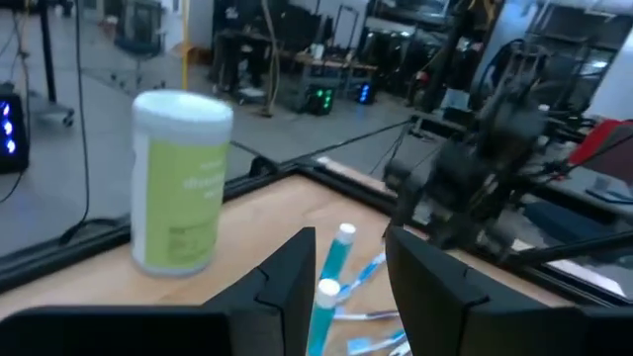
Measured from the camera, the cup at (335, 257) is 0.46 m away.
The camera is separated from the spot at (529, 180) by 0.37 m.
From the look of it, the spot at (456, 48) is 1.20 m from the camera.
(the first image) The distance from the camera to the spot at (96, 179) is 2.11 m.
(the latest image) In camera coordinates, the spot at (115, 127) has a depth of 2.96 m.
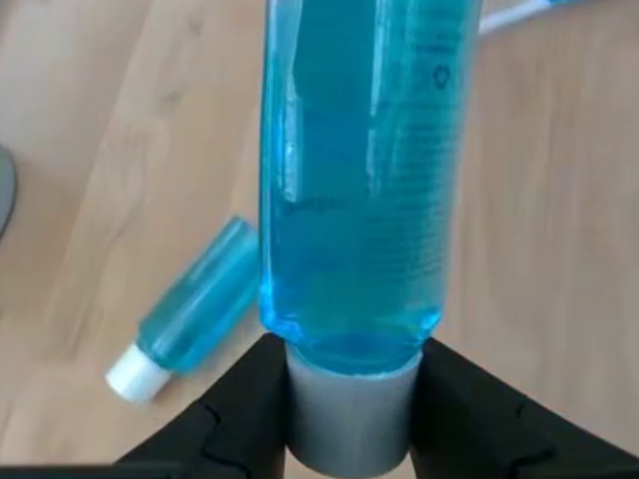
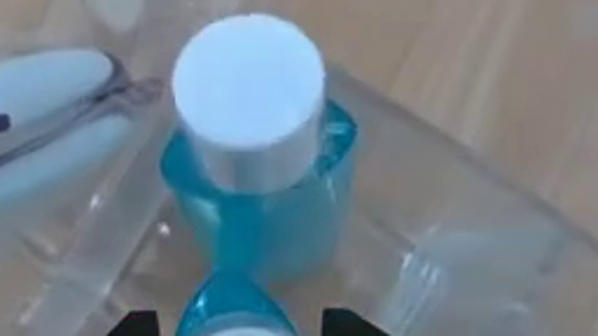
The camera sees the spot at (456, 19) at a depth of 0.22 m.
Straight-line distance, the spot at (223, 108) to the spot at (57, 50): 0.09 m.
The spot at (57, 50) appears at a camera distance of 0.20 m.
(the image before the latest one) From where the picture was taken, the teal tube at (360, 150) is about 0.07 m away.
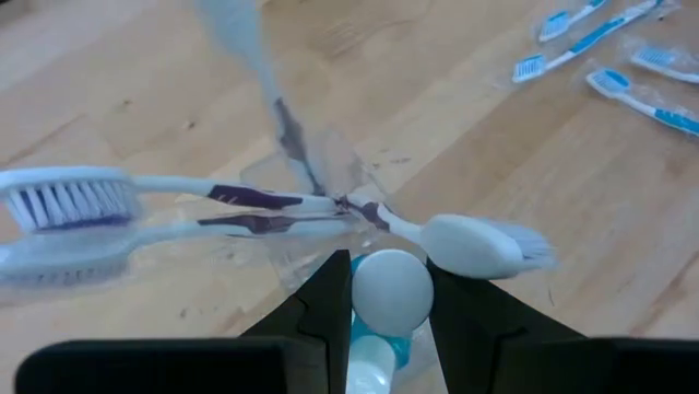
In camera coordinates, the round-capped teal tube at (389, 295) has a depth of 0.09 m.
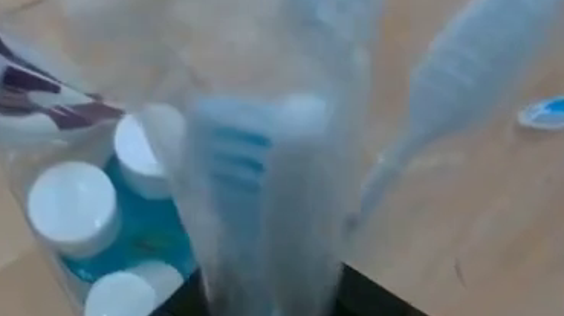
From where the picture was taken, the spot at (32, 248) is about 0.20 m away.
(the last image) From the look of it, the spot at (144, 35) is 0.26 m from the camera.
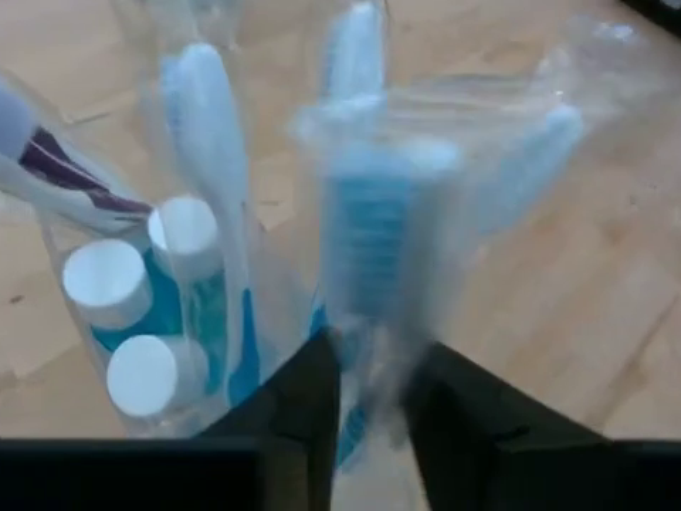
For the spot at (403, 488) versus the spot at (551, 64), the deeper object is the spot at (551, 64).
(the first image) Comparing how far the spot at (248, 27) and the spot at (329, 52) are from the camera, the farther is the spot at (329, 52).
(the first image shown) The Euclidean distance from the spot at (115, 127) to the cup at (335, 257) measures 3.22 m.
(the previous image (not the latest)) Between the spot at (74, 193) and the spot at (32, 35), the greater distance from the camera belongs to the spot at (32, 35).
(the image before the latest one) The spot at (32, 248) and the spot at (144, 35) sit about 0.12 m from each other.
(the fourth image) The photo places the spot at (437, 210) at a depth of 0.26 m.
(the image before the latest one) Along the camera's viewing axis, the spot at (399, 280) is 0.23 m out.
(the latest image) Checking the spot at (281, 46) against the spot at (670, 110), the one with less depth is the spot at (281, 46).
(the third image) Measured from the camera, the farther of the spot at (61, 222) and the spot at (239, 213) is the spot at (61, 222).
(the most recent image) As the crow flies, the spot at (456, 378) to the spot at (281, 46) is 0.34 m.
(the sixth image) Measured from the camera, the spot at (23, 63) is 0.29 m away.
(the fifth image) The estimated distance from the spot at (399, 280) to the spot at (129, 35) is 0.18 m.
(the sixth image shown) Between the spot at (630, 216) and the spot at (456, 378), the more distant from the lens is the spot at (630, 216).
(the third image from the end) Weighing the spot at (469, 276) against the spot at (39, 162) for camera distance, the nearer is the spot at (469, 276).
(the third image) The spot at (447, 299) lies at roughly 0.21 m from the camera.
